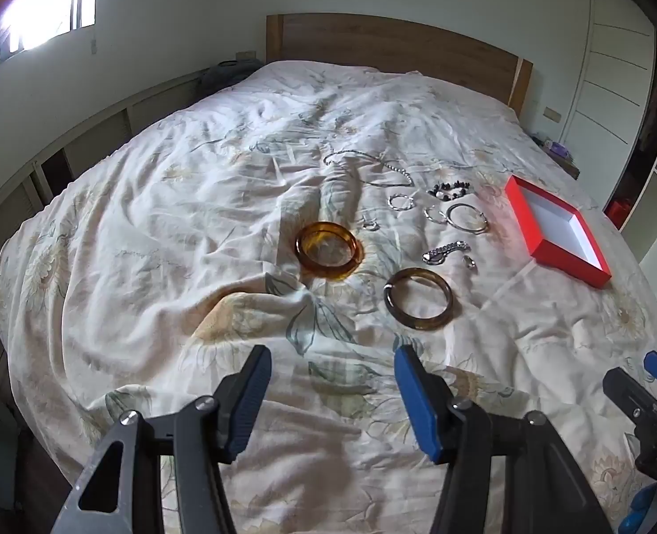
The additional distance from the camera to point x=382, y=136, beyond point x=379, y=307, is 0.27 m.
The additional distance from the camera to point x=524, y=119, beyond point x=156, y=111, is 0.23 m.
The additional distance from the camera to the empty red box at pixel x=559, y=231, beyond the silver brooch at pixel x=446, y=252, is 0.07 m.
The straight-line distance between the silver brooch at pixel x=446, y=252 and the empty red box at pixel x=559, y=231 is 0.32 m.
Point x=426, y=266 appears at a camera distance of 0.32 m.
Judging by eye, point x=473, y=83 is 1.36 m from the camera.
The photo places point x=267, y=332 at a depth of 0.22 m.
